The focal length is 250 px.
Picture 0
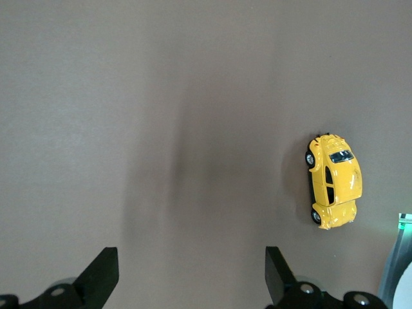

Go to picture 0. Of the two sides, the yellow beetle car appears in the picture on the right.
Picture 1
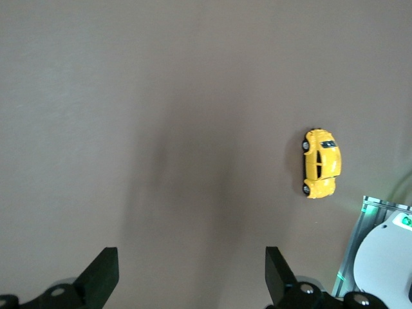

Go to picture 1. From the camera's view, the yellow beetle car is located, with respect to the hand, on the right.
